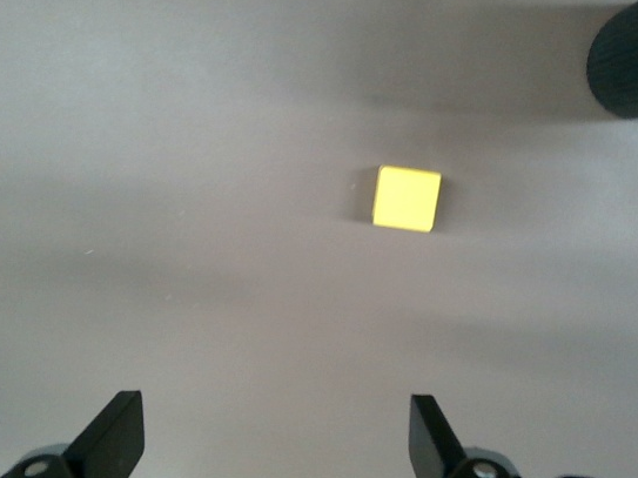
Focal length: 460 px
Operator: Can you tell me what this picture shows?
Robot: A plain greyish surface seen from above, with a small bright object on it, a dark object partly in view at one corner, and two black gripper fingers at the bottom edge.
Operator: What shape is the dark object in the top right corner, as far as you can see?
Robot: Rounded, partly cut off by the edge
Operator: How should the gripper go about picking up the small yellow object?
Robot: Center the open jaws over it, lower them to either side, and close gently on two opposite faces.
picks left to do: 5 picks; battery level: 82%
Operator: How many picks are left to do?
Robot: 5 picks
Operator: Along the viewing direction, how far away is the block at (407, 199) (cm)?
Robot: 38.7 centimetres
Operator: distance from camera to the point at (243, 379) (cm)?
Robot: 48.7 centimetres
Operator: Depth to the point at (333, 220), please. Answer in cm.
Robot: 44.6 centimetres
